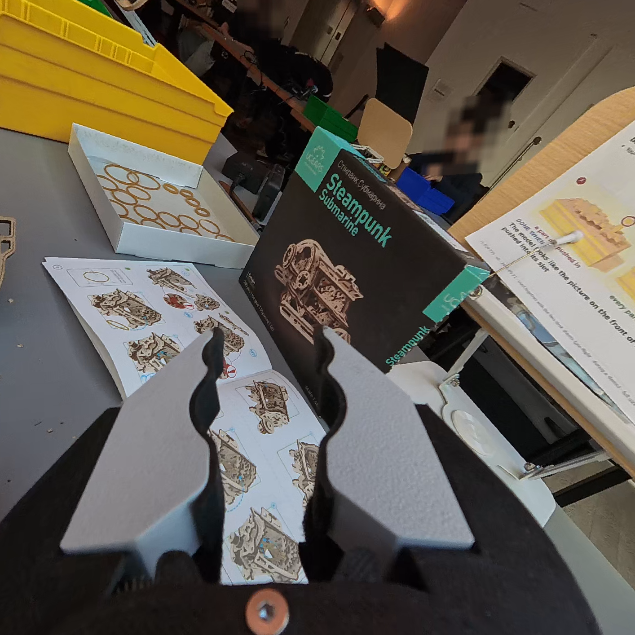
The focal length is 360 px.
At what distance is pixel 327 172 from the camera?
32.5cm

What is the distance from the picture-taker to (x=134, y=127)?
0.461 metres

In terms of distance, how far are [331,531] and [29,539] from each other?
57 millimetres

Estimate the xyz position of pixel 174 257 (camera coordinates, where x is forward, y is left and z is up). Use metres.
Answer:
(0.368, 0.153, 0.059)

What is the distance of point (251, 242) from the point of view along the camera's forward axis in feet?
1.497

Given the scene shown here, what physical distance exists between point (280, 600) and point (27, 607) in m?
0.038

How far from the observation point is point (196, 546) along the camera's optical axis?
0.068m

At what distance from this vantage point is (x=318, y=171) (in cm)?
33.2

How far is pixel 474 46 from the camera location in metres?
4.784

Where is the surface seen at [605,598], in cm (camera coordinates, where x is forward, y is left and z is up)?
(36.8, -28.2, -28.3)

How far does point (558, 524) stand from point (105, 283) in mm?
536

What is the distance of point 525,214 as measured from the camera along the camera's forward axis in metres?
0.381

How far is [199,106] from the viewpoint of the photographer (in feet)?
1.645

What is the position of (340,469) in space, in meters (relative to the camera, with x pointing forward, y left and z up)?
(0.074, -0.004, -0.032)

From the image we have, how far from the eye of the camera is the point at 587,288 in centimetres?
34.2
